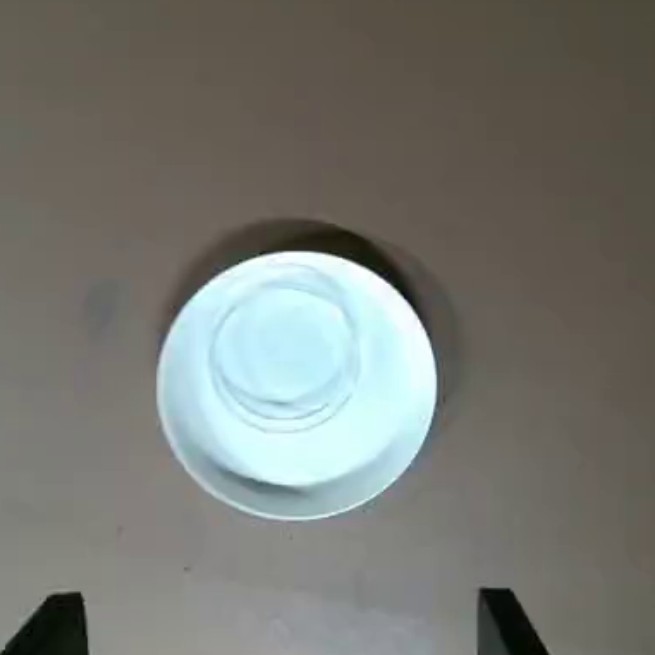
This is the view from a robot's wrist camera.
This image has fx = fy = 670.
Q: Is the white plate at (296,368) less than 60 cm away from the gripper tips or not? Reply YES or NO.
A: YES
